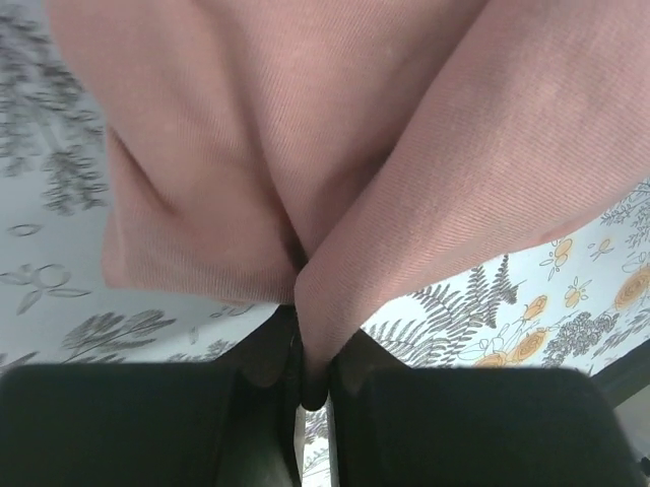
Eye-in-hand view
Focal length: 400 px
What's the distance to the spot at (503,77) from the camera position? approximately 0.093 m
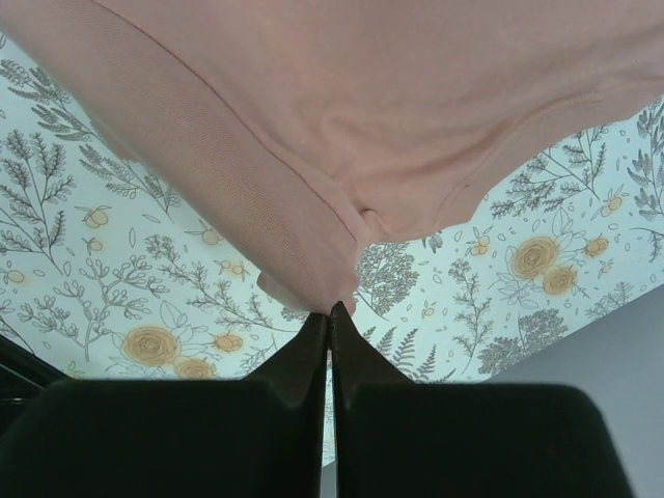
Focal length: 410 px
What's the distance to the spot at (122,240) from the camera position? approximately 0.254 m
